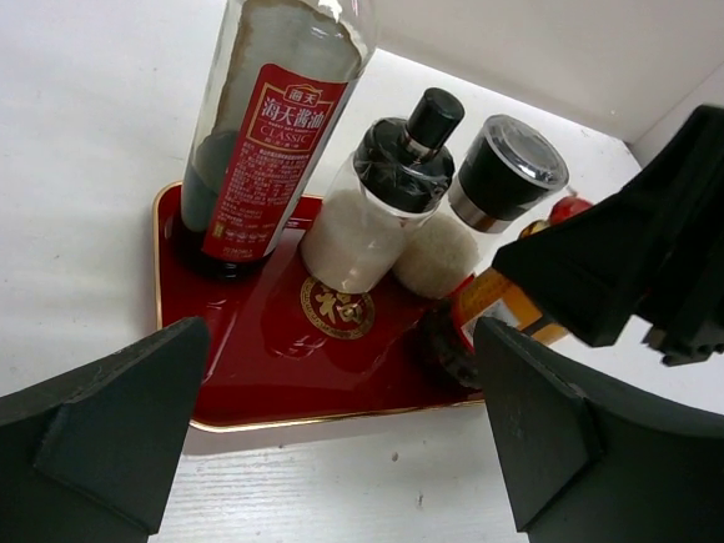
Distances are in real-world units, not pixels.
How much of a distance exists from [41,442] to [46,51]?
38.5cm

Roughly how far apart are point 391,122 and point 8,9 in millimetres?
313

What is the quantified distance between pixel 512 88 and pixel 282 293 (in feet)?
1.86

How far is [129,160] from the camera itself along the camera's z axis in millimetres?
328

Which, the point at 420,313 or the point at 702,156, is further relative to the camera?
the point at 420,313

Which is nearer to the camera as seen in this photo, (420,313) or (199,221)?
(199,221)

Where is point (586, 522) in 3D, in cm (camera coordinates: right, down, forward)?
(3.6, 4.1, 7.9)

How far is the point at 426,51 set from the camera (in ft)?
2.15

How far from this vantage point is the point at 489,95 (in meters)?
0.67

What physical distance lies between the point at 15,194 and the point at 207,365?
151mm

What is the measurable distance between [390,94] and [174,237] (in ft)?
1.12

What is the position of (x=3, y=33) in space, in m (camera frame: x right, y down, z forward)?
(-0.259, -0.172, 0.344)

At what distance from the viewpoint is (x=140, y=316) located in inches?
10.56

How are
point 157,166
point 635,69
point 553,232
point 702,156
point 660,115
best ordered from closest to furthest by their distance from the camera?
point 702,156, point 553,232, point 157,166, point 635,69, point 660,115

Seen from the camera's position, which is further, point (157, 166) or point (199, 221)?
point (157, 166)

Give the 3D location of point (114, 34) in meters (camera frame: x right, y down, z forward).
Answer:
(-0.205, -0.196, 0.396)

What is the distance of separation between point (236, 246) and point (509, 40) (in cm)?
55.6

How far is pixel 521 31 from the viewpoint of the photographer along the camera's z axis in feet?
2.12

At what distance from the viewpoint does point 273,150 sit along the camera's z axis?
0.22 meters

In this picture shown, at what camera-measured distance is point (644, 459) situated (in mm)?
63

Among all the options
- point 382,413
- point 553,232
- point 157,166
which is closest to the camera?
point 553,232

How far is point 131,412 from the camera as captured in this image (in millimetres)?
100

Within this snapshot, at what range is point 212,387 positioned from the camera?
260 mm
